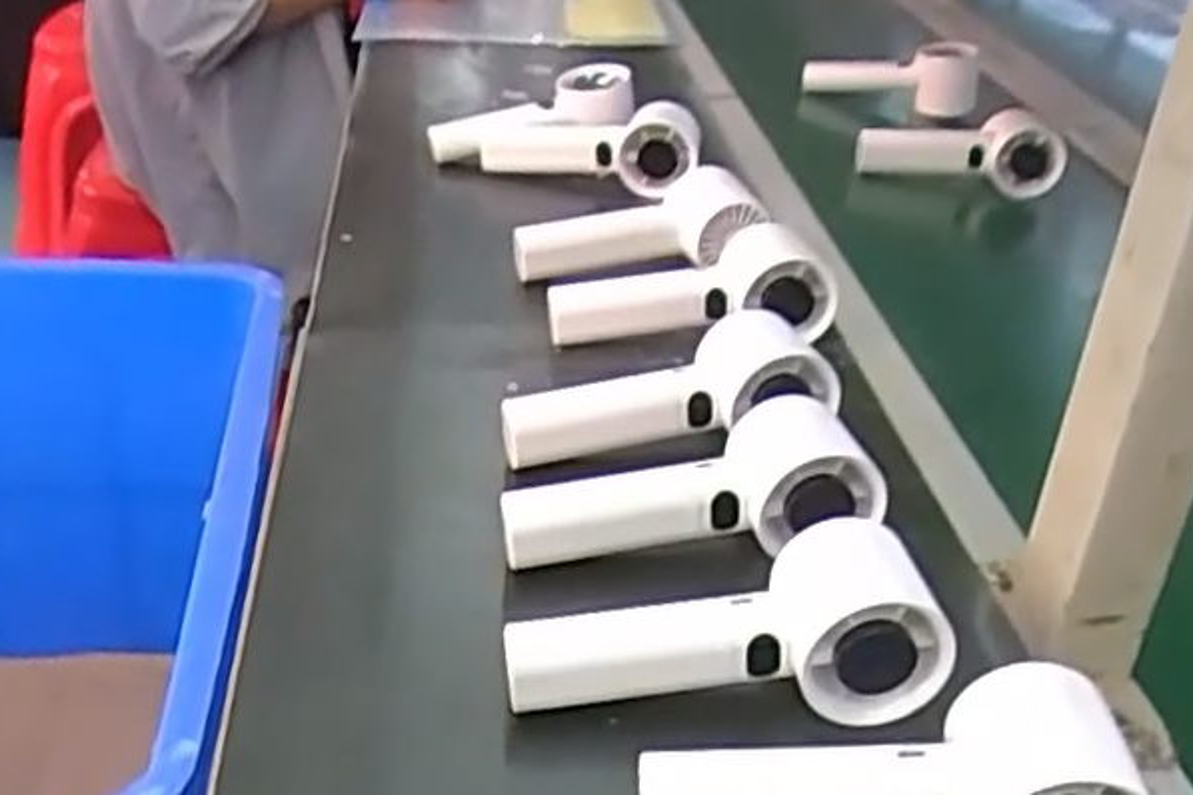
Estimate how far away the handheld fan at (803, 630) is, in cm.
46.9
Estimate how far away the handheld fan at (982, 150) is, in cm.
102.0
